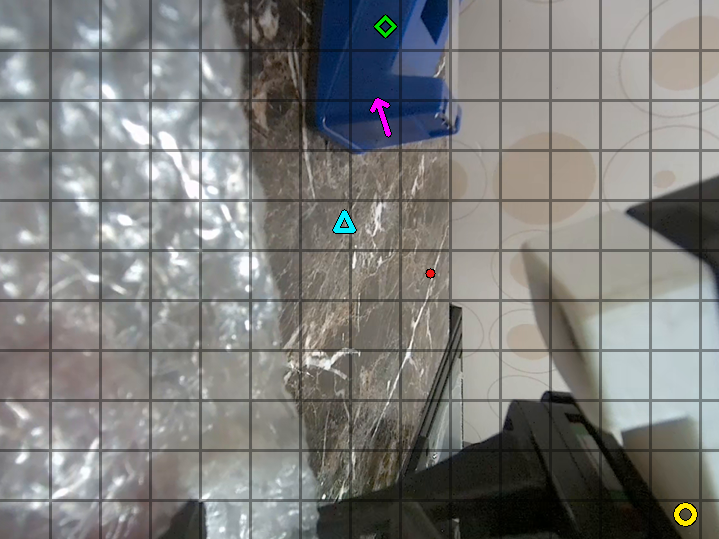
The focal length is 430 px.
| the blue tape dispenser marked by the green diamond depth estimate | 20.5 cm |
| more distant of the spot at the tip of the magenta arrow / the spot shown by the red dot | The spot shown by the red dot |
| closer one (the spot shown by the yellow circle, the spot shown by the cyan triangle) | The spot shown by the yellow circle |
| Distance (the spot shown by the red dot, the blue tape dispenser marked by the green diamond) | 30.7 cm |
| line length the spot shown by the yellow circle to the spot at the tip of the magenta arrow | 17.4 cm |
